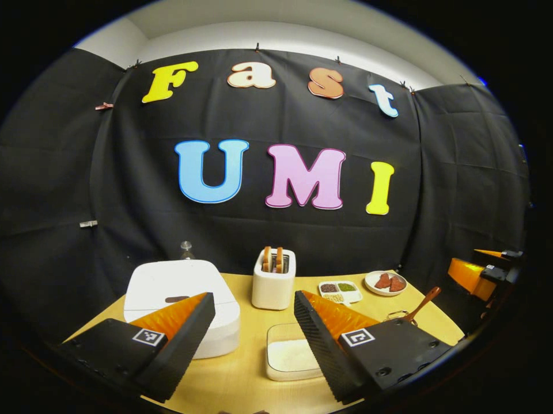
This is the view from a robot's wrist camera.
I want to know how far pixel (129, 94) is from the camera.
About 592 mm.
How far from pixel (364, 262) is pixel (312, 221)?
About 397 mm.
Tell me the distance from the camera to pixel (226, 318).
About 262 mm.
Which one's nearer, pixel (231, 129) or pixel (364, 262)?
Pixel (231, 129).
Please tell me the depth of pixel (312, 221) as seen from the camera.
About 799 mm.
Give me the direct distance from pixel (129, 94) to pixel (226, 318).
About 1256 mm.
